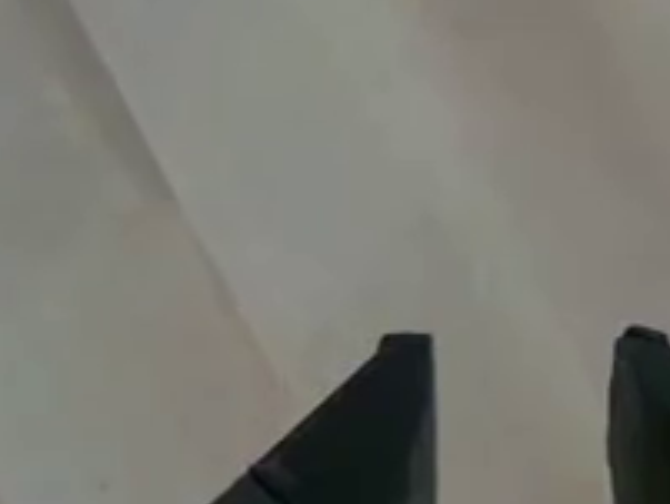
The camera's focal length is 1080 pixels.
Distance of the point at 608,5 from the lens?
A. 167 mm B. 114 mm
A.
Distance of the point at 318,245 from the lens?
A. 169 mm B. 798 mm C. 367 mm
A.
Distance of the point at 585,221 from the lens?
A. 97 mm B. 165 mm C. 478 mm D. 281 mm
B.
